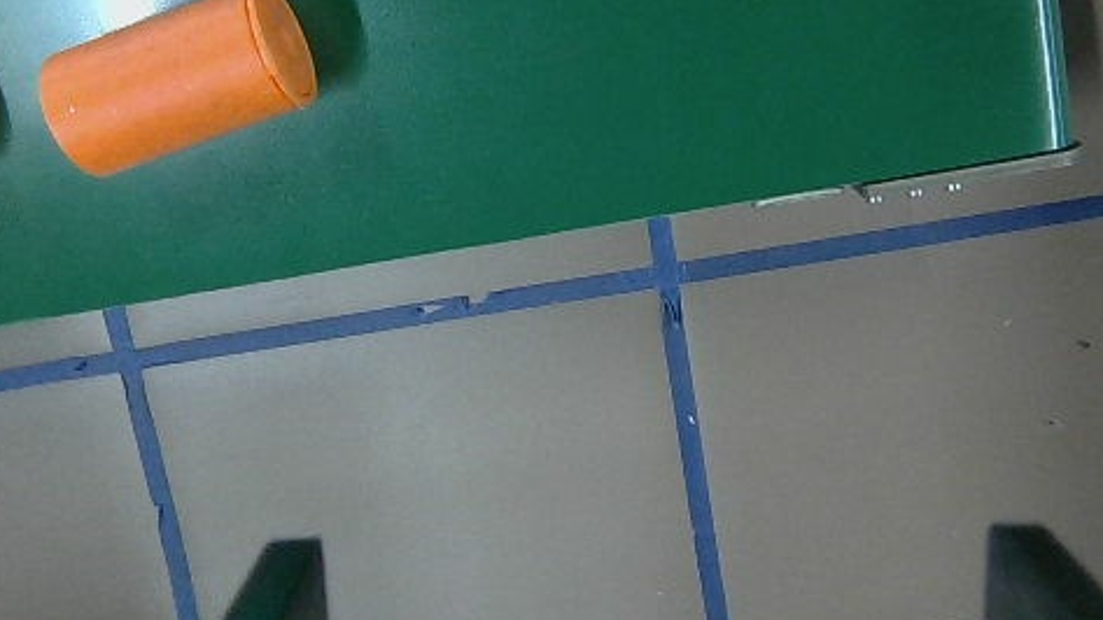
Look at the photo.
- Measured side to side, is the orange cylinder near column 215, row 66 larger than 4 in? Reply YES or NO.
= NO
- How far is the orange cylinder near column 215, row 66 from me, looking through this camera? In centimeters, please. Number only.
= 36.2
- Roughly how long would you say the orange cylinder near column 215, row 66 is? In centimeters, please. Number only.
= 9.0
